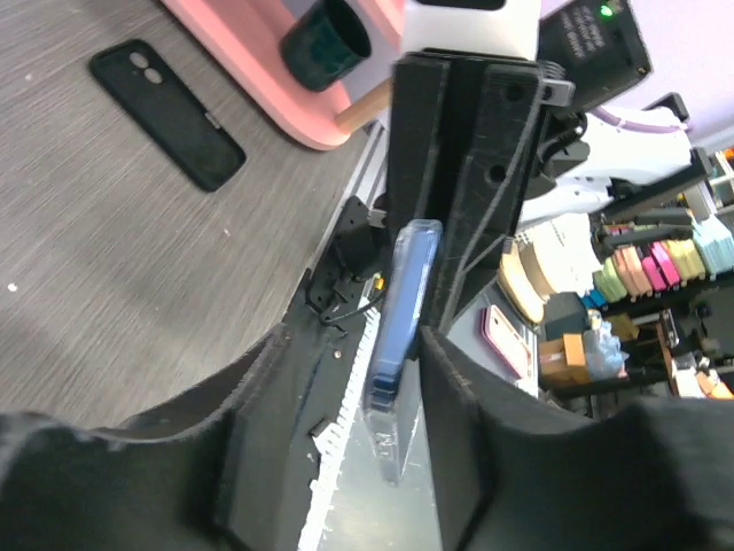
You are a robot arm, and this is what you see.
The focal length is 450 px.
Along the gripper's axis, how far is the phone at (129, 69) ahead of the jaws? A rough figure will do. That'd be 13 inches.
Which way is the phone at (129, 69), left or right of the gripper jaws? I'm going with left.
